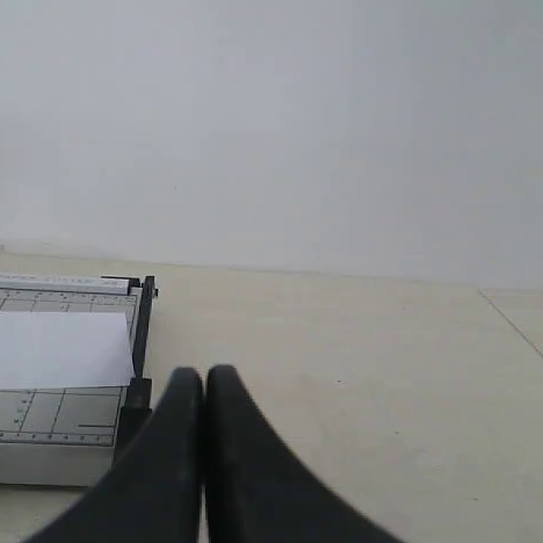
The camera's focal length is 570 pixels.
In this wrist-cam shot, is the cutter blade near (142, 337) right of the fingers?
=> no
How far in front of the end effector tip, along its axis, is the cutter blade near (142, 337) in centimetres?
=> 32.5
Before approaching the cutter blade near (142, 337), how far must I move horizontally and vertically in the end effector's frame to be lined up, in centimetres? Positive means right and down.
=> [-5.1, 16.2]
